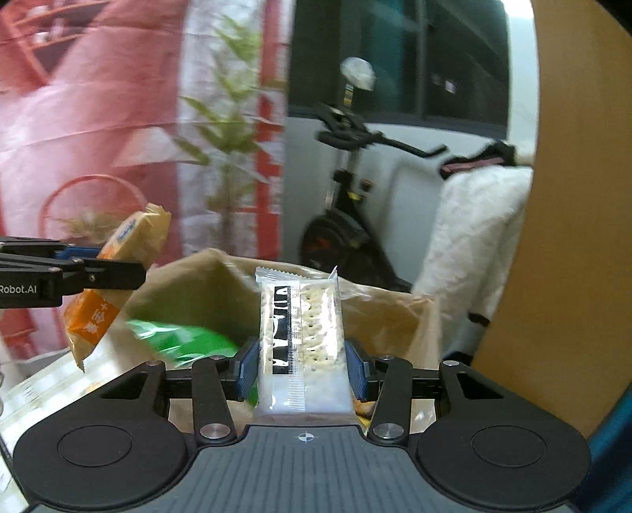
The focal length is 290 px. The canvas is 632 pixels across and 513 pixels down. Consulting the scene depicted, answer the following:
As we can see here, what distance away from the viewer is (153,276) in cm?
31.0

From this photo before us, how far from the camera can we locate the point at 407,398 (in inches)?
2.75

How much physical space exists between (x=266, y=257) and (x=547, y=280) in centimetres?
101.3

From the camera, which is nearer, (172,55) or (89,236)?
(172,55)

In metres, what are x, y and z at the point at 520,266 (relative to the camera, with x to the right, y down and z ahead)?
(0.353, -0.017, 0.388)

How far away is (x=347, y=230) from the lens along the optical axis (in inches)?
47.17

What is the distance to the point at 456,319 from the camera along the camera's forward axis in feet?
2.189

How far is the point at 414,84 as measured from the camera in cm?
118.8

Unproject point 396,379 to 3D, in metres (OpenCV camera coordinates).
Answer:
(0.027, 0.030, 0.081)

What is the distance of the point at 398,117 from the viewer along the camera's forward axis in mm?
1318

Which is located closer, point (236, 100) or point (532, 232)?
point (532, 232)

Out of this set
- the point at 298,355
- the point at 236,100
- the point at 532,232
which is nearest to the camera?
the point at 298,355

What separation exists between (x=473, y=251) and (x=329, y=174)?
1.171m

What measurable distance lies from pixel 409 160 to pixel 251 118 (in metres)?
0.720

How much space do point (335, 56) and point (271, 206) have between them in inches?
45.05

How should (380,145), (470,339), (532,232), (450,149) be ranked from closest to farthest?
1. (532,232)
2. (470,339)
3. (450,149)
4. (380,145)

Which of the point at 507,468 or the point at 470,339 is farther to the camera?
the point at 470,339

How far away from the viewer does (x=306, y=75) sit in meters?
1.400

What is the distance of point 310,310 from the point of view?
0.136m

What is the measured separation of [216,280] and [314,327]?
29.0 centimetres

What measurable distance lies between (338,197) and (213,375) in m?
1.229

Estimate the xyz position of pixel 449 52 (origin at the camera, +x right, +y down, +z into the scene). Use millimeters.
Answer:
(678, -1053, 955)

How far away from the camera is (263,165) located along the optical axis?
1038mm
